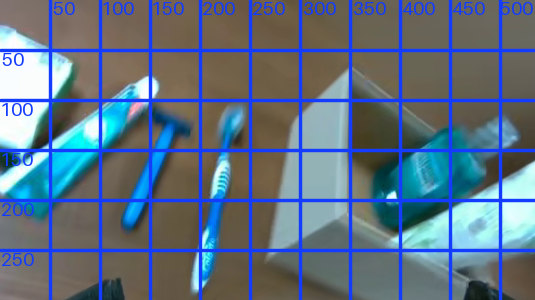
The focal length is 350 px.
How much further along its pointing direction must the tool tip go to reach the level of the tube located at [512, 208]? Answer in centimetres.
17.9 cm

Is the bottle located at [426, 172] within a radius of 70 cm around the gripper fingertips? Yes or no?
Yes

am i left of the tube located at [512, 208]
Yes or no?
Yes

